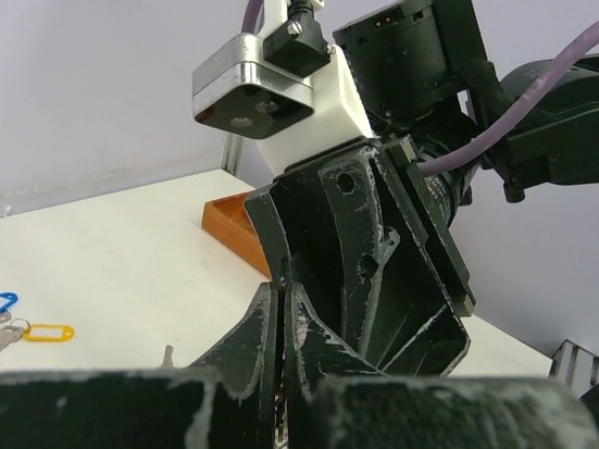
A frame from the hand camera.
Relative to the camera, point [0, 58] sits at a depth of 21.0 inches.
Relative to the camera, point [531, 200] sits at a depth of 25.5 inches.
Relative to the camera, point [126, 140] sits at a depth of 29.1 inches.
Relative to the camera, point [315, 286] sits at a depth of 7.6 inches.
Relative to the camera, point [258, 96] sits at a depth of 6.6 inches.
